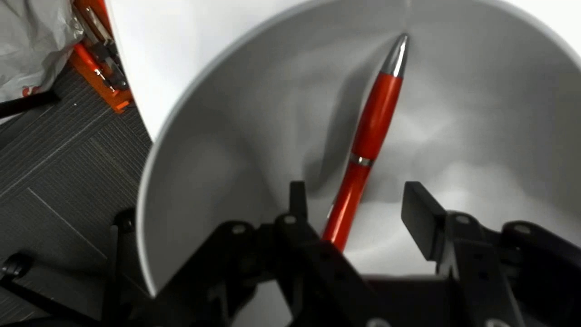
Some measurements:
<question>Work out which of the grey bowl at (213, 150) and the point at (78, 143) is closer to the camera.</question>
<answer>the grey bowl at (213, 150)</answer>
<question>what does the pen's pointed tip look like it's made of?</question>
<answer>It looks like shiny silver metal, or a metal-look finish.</answer>
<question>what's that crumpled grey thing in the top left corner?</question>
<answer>It looks like a plastic bag.</answer>
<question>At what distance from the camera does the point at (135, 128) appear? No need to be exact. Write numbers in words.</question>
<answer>ninety-two centimetres</answer>
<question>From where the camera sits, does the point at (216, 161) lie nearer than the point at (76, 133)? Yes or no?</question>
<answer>yes</answer>
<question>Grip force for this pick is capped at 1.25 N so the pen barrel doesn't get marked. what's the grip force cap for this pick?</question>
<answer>The grip force cap is 1.25 N.</answer>
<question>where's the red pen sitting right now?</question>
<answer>inside the grey bowl</answer>
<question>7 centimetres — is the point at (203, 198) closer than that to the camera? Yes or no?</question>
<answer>no</answer>
